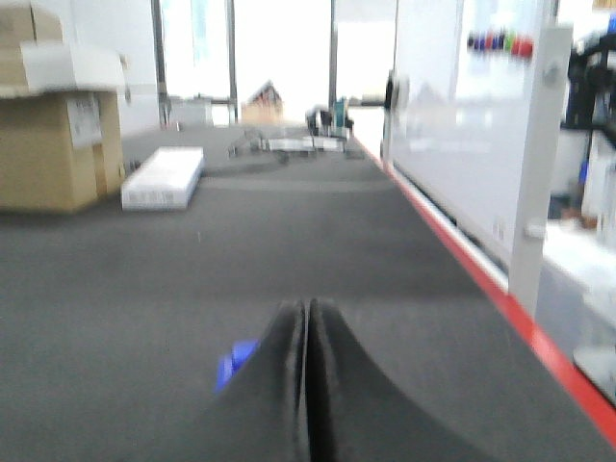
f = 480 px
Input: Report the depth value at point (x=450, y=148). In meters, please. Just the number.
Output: 1.030
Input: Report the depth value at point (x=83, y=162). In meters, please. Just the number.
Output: 1.051
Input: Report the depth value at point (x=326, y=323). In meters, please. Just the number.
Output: 0.109
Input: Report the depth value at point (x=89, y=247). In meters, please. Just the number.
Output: 0.828
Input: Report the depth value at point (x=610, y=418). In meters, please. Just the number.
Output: 0.419
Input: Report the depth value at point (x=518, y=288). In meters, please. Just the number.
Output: 0.668
